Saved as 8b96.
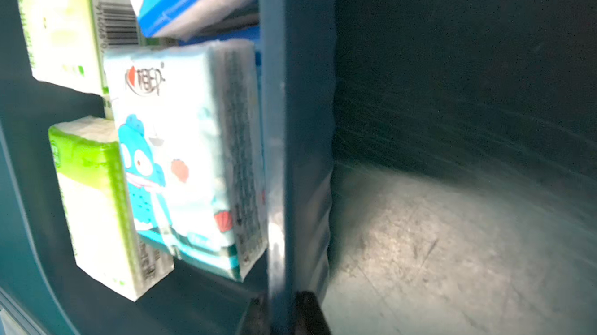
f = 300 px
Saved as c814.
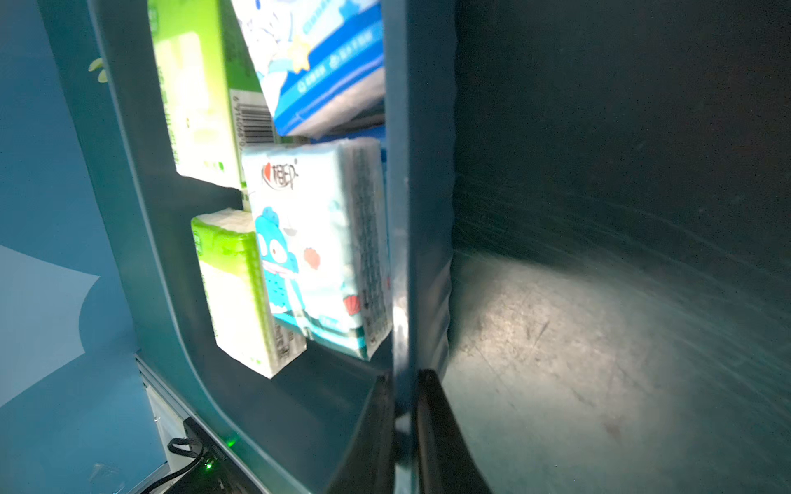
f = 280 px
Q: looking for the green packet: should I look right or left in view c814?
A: left
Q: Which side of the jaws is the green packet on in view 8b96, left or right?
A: left
